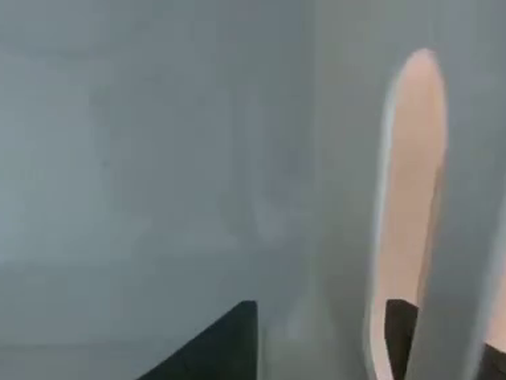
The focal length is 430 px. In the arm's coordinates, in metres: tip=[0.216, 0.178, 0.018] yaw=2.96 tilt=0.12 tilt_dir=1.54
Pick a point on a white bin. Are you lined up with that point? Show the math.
White bin: at (122, 150)
Where the gripper would land: (312, 256)
Offset right in the picture ≈ -0.054 m
Offset up in the picture ≈ 0.034 m
Picture right, in the arm's axes = (cos(yaw), sin(yaw)) = (cos(2.96), sin(2.96)) = (-0.984, 0.181)
Picture up, in the arm's axes = (-sin(yaw), cos(yaw)) = (-0.181, -0.984)
Move = offset right × picture right + offset up × picture up = -0.054 × (-0.984, 0.181) + 0.034 × (-0.181, -0.984) = (0.047, -0.043) m
Goal = tip + move = (0.216, 0.178) + (0.047, -0.043) = (0.263, 0.135) m
Length of the move = √(0.047² + (-0.043)²) = 0.064 m
Lined up (within 0.02 m)? 0.064 ≥ 0.02, so no
